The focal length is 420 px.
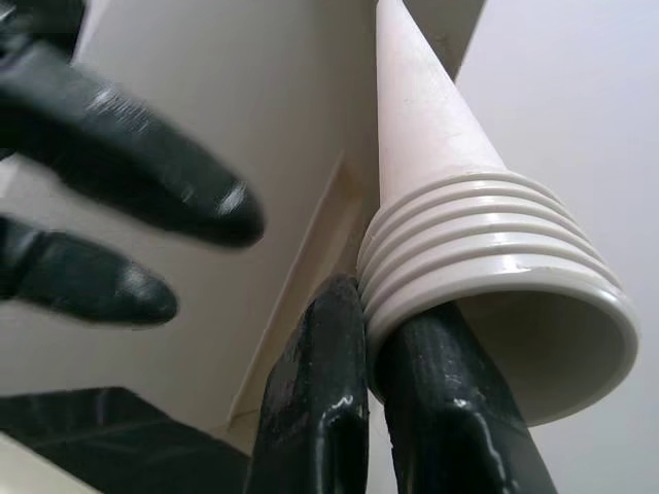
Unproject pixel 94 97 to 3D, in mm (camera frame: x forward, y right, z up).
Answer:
(82, -46, 28)

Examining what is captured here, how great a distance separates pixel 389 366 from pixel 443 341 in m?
0.011

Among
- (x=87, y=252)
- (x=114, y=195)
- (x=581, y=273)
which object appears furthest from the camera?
(x=87, y=252)

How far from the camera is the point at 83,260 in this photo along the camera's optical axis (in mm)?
132

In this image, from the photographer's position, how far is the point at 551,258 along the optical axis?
0.214 feet

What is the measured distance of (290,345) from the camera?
71 millimetres

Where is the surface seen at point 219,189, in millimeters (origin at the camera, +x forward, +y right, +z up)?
(92, -24, 11)

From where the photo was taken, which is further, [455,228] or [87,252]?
[87,252]

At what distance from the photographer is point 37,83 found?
0.078m

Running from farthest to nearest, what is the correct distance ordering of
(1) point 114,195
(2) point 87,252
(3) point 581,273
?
(2) point 87,252
(1) point 114,195
(3) point 581,273

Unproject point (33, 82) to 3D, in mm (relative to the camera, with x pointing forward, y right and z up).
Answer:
(77, -55, 29)

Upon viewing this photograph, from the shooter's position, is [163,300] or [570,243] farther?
[163,300]

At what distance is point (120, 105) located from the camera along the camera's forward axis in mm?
84

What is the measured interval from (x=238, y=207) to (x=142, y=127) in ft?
0.082

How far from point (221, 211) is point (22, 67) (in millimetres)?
45

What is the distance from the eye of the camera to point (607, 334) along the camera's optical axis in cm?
7.3

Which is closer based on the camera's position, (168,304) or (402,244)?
(402,244)

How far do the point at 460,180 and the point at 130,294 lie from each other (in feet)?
0.347

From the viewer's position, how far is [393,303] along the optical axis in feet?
0.219

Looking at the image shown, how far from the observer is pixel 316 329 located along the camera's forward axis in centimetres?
6.5

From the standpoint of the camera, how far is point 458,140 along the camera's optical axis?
102 mm

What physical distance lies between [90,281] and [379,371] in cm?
10.4
